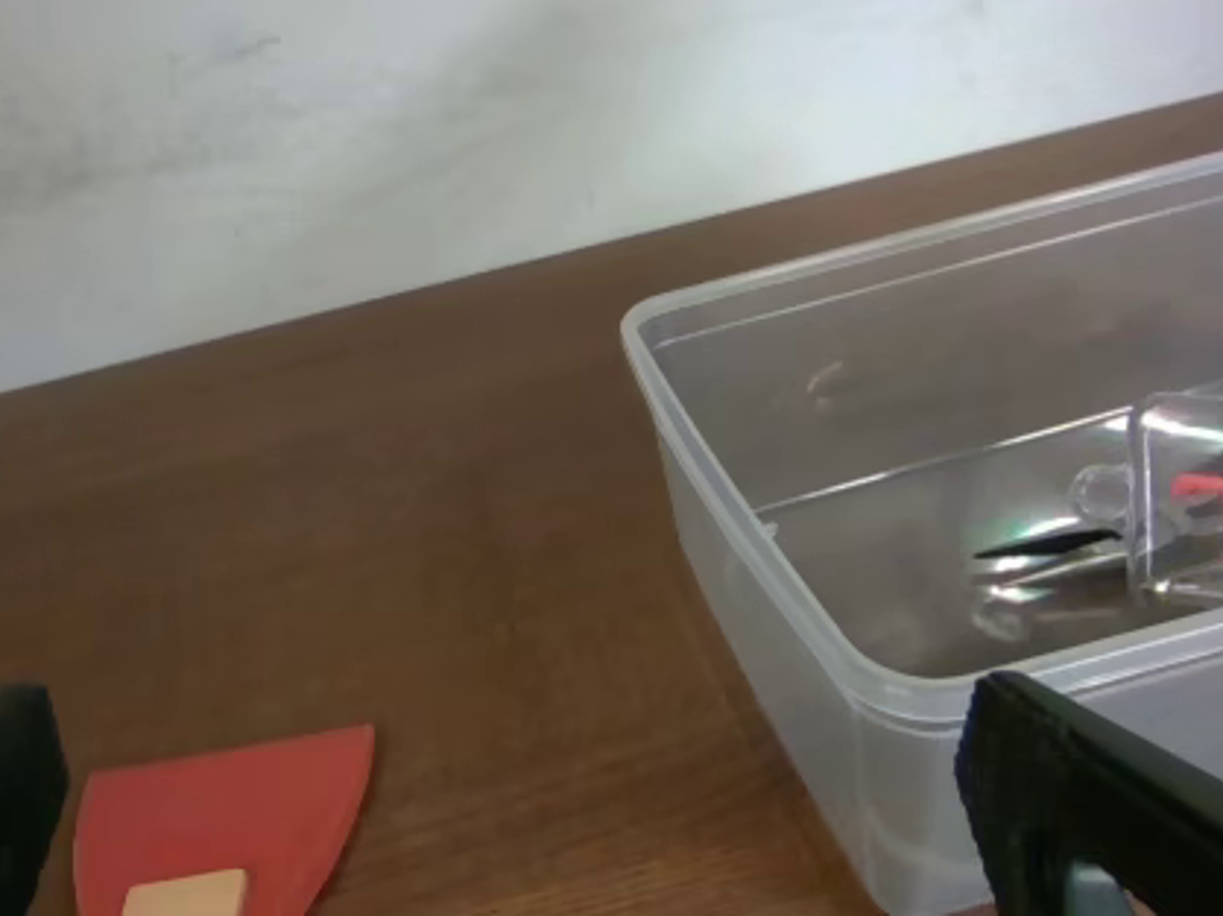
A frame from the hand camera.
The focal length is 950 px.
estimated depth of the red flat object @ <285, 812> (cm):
29
